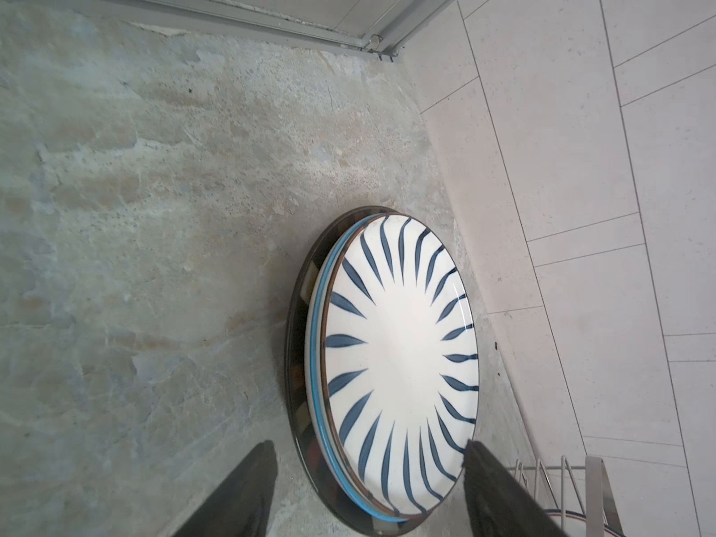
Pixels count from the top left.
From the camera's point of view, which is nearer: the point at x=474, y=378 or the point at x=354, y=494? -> the point at x=354, y=494
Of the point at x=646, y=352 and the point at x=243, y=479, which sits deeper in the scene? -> the point at x=646, y=352
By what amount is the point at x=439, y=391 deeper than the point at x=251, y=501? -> 0.176 metres
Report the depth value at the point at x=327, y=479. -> 0.156 metres
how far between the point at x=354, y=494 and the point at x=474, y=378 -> 0.176 metres
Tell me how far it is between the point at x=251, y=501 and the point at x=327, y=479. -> 0.092 metres
